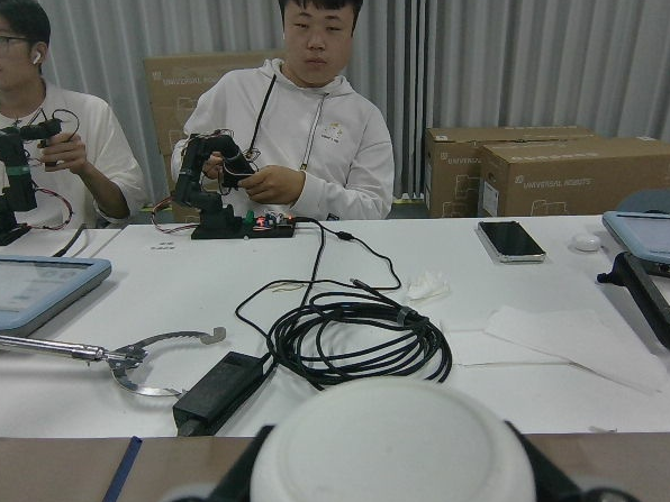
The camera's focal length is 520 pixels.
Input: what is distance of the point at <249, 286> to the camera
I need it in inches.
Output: 32.7 inches
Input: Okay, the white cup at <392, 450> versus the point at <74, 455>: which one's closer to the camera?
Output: The white cup at <392, 450>
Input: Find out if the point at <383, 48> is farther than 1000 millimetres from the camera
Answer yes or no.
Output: Yes
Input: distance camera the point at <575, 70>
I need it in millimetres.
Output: 3048 millimetres
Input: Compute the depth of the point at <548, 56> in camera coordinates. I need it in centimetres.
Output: 302.2 centimetres
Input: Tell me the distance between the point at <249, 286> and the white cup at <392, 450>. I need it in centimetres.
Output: 73.4 centimetres
